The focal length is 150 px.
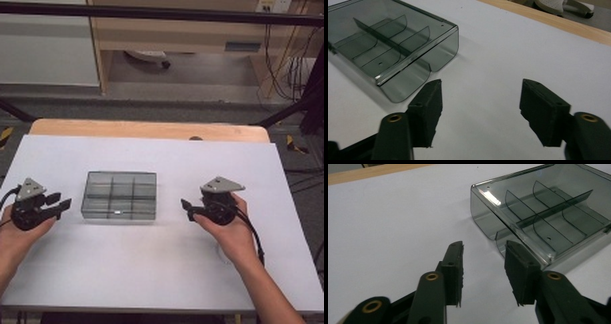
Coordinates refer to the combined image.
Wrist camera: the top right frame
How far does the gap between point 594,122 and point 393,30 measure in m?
0.296

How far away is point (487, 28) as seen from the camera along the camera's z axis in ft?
0.899

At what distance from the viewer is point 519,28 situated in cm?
27.6

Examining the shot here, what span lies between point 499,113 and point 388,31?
0.780 feet

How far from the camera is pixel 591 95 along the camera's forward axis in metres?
0.186

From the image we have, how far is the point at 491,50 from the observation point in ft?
0.768

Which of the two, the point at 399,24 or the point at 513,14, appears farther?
the point at 513,14

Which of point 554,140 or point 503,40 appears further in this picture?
point 503,40

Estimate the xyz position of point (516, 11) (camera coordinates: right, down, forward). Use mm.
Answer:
(118, -170, 356)

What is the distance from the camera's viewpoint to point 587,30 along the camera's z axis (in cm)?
31.5

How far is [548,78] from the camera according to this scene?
0.202 meters

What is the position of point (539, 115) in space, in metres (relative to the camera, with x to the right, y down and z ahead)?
(0.038, 0.019, 0.078)

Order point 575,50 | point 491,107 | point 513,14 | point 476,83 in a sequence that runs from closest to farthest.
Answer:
point 491,107 → point 476,83 → point 575,50 → point 513,14

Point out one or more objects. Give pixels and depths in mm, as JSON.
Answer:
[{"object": "box", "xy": [391, 50], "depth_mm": 229}]

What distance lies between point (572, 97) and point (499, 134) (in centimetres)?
11.0

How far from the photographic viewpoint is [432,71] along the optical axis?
19.5 centimetres

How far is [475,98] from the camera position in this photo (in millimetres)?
179

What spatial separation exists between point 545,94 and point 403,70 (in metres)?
0.129
